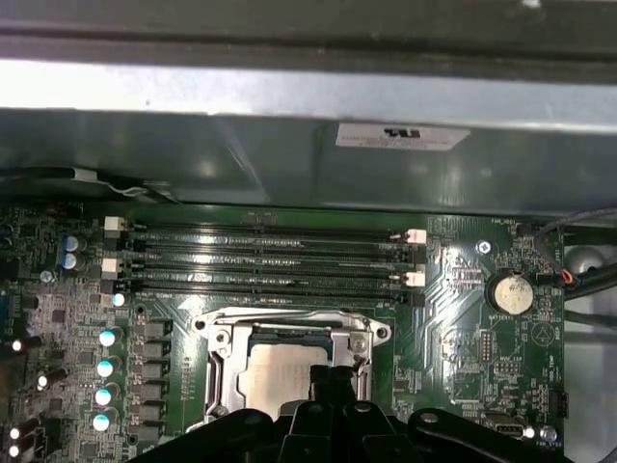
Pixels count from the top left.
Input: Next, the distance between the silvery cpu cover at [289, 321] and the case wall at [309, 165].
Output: Somewhere around 10.1 centimeters.
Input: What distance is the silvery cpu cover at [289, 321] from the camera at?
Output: Estimated at 19.6 centimeters.
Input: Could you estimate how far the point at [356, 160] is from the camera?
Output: That's 11.3 centimeters.
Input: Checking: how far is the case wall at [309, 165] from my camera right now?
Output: It's 12.0 centimeters away.
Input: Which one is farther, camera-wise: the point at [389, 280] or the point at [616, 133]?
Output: I think the point at [389, 280].
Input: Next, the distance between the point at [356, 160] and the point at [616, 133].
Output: Roughly 6.6 centimeters.
